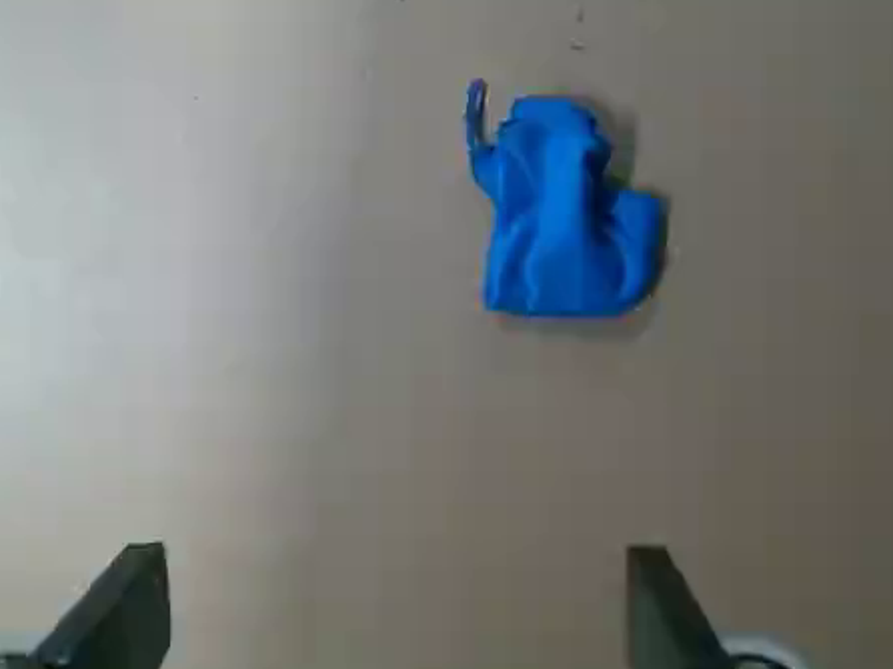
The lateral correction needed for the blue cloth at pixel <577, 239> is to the right.
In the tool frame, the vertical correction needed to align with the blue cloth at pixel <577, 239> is 1.6 inches up.
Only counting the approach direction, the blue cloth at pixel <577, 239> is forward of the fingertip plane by 14.0 inches.
